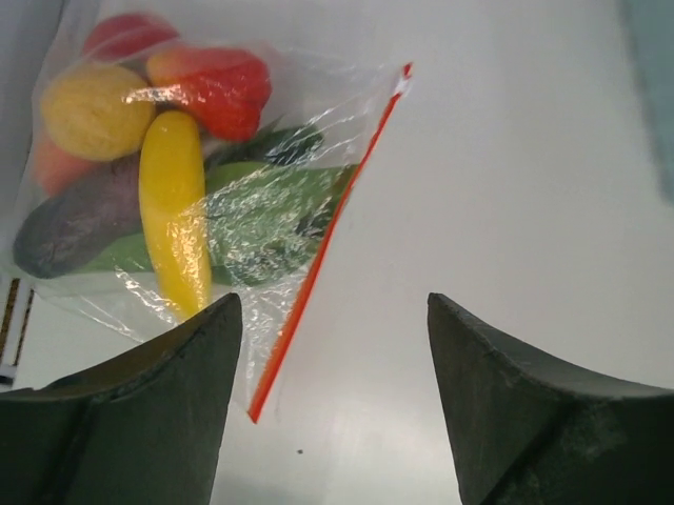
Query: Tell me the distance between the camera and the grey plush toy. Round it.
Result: I don't see any grey plush toy in this image.
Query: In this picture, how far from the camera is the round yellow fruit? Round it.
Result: Approximately 0.24 m.
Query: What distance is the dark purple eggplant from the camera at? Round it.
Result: Approximately 0.25 m.
